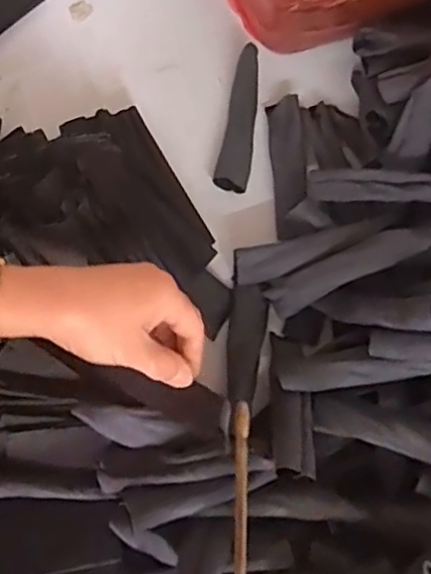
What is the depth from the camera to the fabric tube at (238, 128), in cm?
66.1
